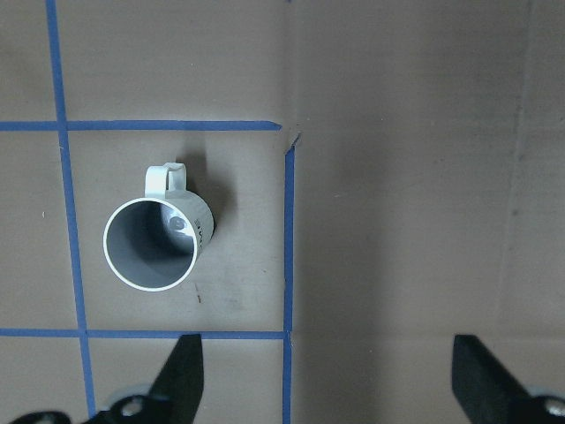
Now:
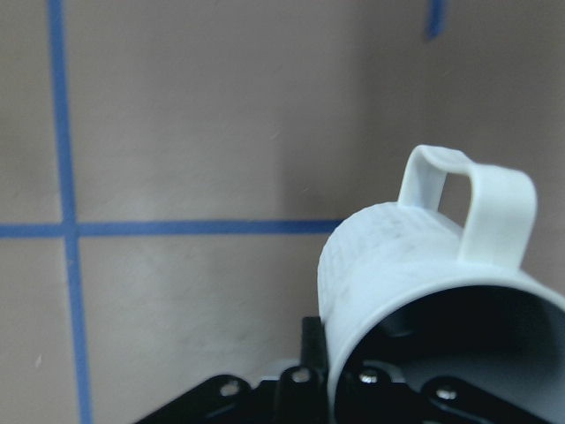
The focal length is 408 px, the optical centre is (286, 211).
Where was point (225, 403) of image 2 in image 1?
on the gripper
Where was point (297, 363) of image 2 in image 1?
on the gripper
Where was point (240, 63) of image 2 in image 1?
out of view
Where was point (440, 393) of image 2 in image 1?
on the gripper
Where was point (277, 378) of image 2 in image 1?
on the gripper
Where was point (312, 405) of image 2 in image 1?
on the gripper
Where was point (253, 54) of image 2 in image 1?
out of view
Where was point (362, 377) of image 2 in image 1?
on the gripper
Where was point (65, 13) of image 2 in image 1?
out of view
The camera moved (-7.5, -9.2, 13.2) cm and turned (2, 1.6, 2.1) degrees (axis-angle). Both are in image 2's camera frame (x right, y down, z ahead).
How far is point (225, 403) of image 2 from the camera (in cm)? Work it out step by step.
In image 1: it moves with the camera, so can't triangulate
Depth ≈ 10.3 cm
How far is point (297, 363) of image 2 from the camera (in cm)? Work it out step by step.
In image 1: it moves with the camera, so can't triangulate
Depth ≈ 12.7 cm
